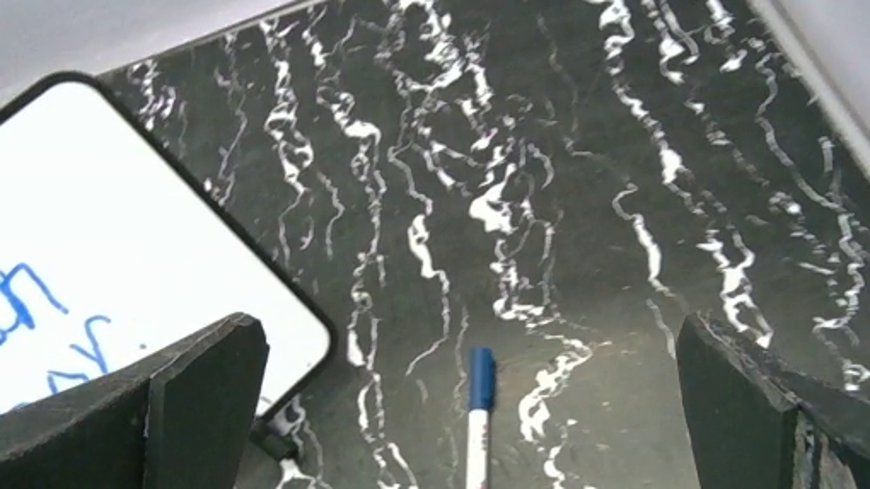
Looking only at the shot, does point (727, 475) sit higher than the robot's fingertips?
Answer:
no
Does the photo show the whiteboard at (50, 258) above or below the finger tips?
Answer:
above
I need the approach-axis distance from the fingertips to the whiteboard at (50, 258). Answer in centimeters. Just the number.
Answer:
15.1
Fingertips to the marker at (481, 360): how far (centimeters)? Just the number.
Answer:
29.6
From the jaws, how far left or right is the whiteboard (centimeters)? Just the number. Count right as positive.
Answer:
-21.8
